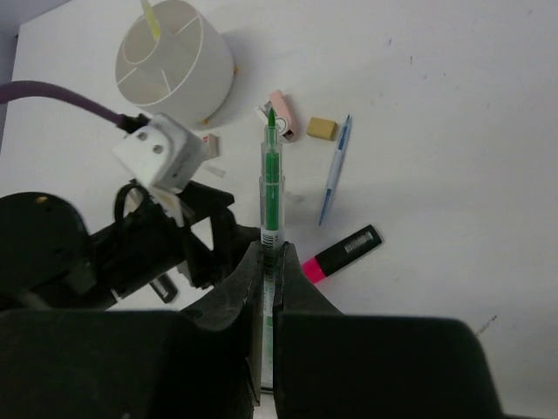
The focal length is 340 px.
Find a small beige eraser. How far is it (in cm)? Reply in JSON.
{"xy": [320, 128], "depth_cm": 41.5}
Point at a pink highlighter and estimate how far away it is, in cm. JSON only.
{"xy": [364, 240], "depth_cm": 37.0}
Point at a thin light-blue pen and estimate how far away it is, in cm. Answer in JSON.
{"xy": [342, 144], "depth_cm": 40.9}
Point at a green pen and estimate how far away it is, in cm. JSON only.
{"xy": [272, 214], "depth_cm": 13.2}
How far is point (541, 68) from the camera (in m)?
0.34
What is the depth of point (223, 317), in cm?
7.1
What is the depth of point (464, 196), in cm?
34.9
